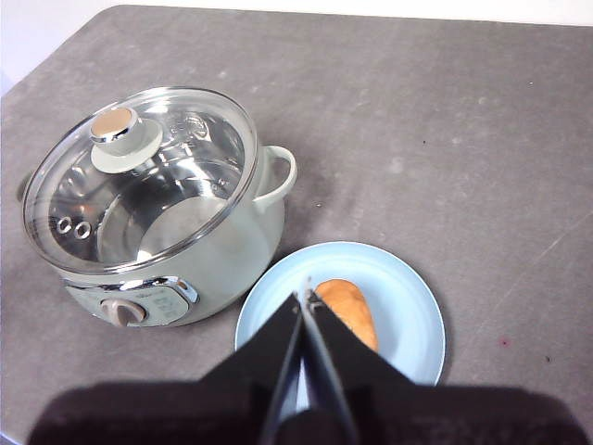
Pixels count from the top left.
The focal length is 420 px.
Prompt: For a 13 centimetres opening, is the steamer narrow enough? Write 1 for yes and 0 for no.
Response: 0

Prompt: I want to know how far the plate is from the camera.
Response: 42.3 centimetres

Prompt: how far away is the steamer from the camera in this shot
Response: 41.2 centimetres

